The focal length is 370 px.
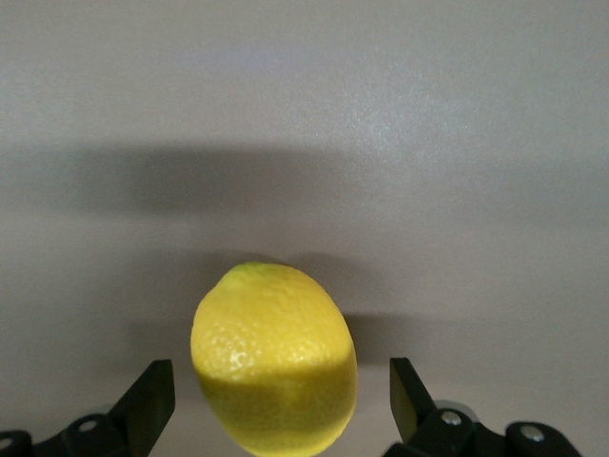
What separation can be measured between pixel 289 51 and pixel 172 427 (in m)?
0.178

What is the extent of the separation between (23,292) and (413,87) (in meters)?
0.189

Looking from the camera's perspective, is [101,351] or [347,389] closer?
[347,389]

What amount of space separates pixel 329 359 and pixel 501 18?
5.69 inches

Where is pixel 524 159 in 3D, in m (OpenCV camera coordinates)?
(0.090, -0.029, 0.151)

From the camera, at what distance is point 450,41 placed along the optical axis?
14.2cm

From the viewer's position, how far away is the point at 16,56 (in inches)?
5.60

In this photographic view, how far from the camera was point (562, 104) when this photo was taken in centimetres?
14.7

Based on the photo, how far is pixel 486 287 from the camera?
16.3cm

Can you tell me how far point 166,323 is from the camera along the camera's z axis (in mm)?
166

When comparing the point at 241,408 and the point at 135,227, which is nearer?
the point at 241,408

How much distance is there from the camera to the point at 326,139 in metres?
0.149

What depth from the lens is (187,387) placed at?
173 mm

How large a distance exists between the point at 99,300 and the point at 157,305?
0.084 ft

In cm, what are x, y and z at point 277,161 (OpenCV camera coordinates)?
(-1.2, -2.8, 15.1)

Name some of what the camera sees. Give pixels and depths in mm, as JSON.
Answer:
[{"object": "lemon", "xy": [274, 358], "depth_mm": 125}]

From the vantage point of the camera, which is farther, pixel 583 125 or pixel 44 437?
pixel 44 437

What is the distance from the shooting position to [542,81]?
0.145 meters
